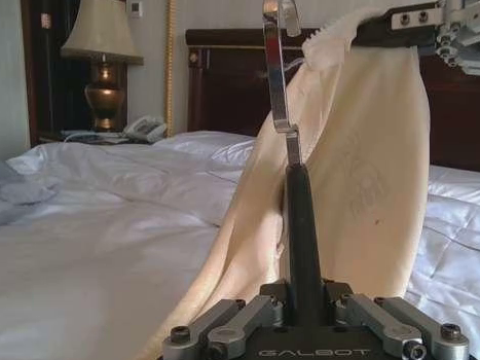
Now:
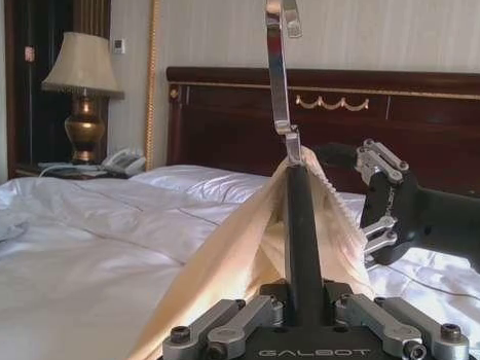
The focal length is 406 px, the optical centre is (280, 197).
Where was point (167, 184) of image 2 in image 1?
[190, 149]
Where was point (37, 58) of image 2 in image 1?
[53, 25]
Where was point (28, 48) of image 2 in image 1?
[44, 15]
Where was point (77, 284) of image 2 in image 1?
[113, 244]
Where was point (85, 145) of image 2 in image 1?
[106, 112]
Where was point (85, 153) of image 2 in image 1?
[106, 121]
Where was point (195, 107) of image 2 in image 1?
[216, 71]
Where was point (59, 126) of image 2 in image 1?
[78, 93]
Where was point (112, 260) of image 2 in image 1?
[145, 221]
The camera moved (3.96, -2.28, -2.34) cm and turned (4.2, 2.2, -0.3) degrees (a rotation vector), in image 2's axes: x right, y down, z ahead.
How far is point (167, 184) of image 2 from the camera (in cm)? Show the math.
In image 1: (190, 149)
Lens distortion: small
Without the rotation = (190, 149) rotated by (-4.2, -2.2, 0.3) degrees = (174, 178)
Disparity in x = 174 − 167 = 7 px, too small to triangulate
Estimated depth ≈ 180.8 cm
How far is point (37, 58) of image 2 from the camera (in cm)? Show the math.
In image 1: (53, 25)
Lens distortion: small
Without the rotation = (53, 25) rotated by (-4.2, -2.2, 0.3) degrees = (40, 55)
Disparity in x = 40 − 37 = 3 px, too small to triangulate
Estimated depth ≈ 317.2 cm
